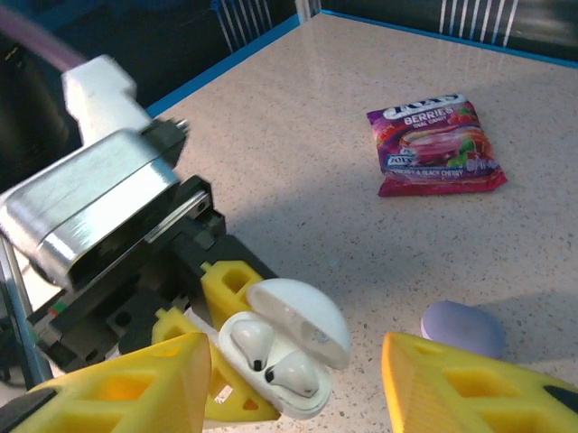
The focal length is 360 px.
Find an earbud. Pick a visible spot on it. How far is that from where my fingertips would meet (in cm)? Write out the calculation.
Where the fingertips would meet: pixel (295, 351), depth ≈ 9.3 cm
Earbud: pixel (293, 373), depth ≈ 12.6 cm
Ahead = object depth - fingertip depth = 12.6 - 9.3 = 3.3 cm
Right of the fingertips ≈ 0.0 cm
Down from the fingertips ≈ 2.0 cm
Straight-line distance = sqrt(ahead^2 + right^2 + down^2) = sqrt(3.3^2 + 0.0^2 + 2.0^2) = 3.9 cm
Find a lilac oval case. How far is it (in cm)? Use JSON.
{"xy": [462, 327], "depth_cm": 27.0}
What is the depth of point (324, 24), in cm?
70.9
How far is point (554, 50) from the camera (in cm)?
49.7
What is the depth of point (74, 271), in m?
0.09
